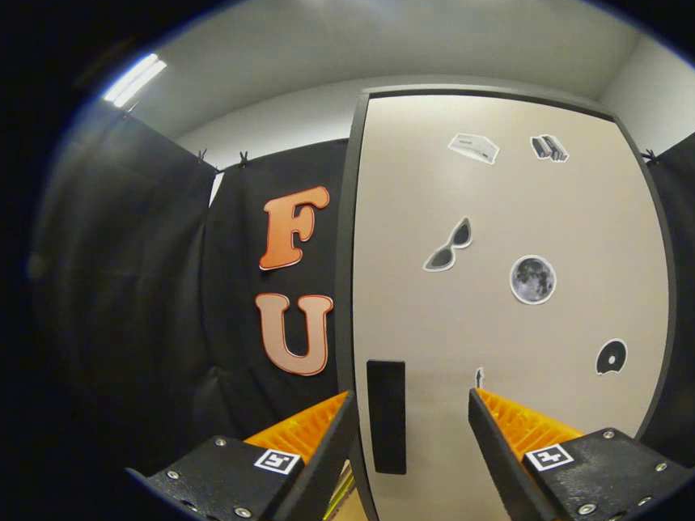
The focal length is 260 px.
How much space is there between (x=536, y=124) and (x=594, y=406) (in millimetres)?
334

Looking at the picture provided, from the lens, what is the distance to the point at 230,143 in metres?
1.308

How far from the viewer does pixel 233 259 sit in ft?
3.140

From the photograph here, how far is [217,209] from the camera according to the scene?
1059 millimetres

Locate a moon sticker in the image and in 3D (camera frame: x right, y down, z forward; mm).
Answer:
[533,279], at (142, 15, 168)

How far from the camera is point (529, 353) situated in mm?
156

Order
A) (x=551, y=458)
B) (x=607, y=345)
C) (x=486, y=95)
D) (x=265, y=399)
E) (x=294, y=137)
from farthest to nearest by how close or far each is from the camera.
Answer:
(x=294, y=137)
(x=265, y=399)
(x=486, y=95)
(x=607, y=345)
(x=551, y=458)

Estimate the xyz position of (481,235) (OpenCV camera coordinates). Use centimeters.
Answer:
(10.5, -2.5, 19.0)

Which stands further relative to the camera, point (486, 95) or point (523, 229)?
point (486, 95)

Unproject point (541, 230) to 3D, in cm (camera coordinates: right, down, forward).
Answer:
(15.6, -3.3, 17.4)

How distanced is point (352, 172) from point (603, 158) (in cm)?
27.2

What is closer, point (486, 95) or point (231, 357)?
point (486, 95)

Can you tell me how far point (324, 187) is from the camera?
896mm

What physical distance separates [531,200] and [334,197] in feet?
2.400

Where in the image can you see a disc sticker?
(611,357)

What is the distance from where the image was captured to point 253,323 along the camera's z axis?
86.4 centimetres

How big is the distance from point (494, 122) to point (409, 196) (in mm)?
139

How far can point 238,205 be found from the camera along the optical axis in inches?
40.59

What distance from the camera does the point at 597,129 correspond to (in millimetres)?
168

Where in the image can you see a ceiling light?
[133,80]

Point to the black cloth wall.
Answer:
(133, 304)

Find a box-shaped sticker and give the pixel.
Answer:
(473, 148)

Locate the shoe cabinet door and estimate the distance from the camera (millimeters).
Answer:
(506, 321), 169 millimeters
